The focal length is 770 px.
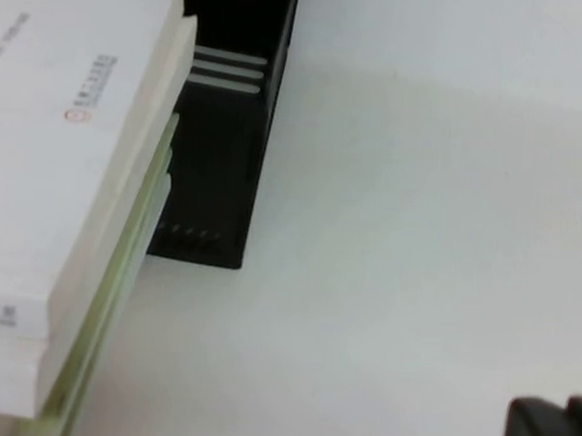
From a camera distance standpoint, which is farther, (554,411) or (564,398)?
(564,398)

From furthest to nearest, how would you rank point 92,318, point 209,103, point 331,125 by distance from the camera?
point 331,125
point 209,103
point 92,318

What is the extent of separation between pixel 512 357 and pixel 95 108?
0.775 feet

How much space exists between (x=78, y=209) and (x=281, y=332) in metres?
0.184

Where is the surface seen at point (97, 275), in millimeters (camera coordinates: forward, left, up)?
(193, 49, -15)

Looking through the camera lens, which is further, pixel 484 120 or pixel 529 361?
pixel 484 120

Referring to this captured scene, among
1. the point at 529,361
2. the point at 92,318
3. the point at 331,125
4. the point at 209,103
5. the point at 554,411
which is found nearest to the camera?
the point at 554,411

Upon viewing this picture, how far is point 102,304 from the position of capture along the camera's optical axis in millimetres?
221

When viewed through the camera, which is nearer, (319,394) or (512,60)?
(319,394)

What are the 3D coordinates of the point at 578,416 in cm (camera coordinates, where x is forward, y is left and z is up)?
(10.8, -3.9, -2.7)

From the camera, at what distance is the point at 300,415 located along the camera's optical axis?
0.311 meters

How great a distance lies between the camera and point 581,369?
365 millimetres

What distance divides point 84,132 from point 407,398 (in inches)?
7.52

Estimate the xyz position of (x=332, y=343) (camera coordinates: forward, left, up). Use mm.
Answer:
(347, -19, -57)

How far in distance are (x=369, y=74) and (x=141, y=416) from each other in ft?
1.183

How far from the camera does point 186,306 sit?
0.347 metres

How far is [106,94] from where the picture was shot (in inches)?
8.70

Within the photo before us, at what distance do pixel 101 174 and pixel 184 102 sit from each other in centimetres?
13.4

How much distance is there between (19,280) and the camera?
0.154m

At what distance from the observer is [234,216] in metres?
0.354

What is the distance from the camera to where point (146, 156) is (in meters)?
0.238

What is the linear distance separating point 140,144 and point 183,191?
0.120 metres

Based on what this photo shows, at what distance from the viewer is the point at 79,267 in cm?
17.3
